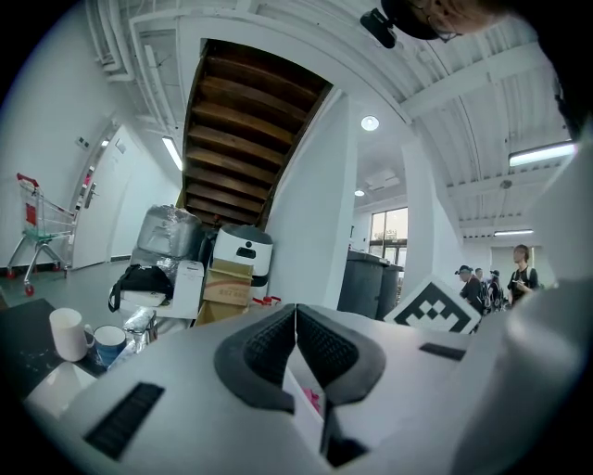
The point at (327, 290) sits 0.64 metres from the camera.
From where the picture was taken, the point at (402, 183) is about 5.04 metres away.
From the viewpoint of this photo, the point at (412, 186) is 1.08 metres away.
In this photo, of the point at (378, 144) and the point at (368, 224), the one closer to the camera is the point at (378, 144).
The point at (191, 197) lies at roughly 1.83 metres from the camera.
